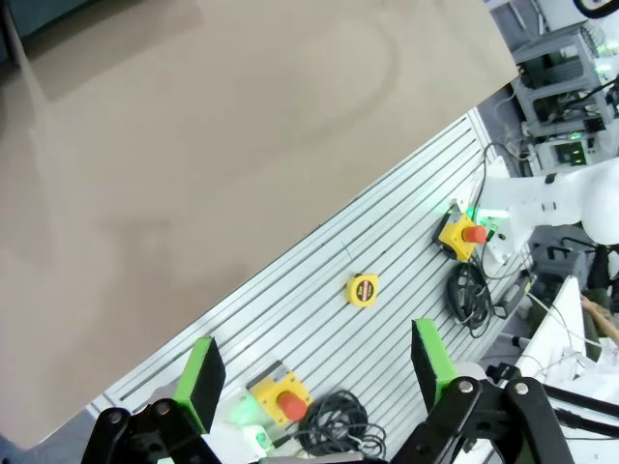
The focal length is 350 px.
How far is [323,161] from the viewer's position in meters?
0.454

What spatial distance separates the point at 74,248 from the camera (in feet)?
1.049

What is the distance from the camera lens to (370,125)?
1.600ft

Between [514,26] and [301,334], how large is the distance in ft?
10.003

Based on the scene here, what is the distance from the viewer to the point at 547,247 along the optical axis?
7.792ft

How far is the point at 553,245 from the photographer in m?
2.407

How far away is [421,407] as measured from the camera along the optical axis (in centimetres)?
75.4

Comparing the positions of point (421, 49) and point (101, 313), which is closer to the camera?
point (101, 313)

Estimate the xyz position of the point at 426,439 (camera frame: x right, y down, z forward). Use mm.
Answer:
(29, 51, 76)

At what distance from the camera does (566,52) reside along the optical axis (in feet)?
6.345

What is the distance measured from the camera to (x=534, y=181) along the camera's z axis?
0.663 meters

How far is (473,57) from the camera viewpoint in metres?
0.606

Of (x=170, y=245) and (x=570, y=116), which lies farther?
(x=570, y=116)

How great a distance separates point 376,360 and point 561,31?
2835 mm

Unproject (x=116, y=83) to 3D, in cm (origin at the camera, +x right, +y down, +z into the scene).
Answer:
(-22.4, -17.6, 33.1)

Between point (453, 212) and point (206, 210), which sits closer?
point (206, 210)

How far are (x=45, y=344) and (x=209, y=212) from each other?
251 millimetres

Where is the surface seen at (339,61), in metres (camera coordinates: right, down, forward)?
(0.039, -0.254, 0.463)

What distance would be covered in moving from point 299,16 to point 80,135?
1.083 feet

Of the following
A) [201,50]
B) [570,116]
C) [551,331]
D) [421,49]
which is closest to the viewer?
[201,50]

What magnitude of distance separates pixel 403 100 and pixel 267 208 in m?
0.286

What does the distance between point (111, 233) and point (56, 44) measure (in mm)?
244

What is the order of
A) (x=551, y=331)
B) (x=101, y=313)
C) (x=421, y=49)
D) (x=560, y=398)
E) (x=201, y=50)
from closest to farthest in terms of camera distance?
(x=101, y=313) → (x=201, y=50) → (x=421, y=49) → (x=560, y=398) → (x=551, y=331)
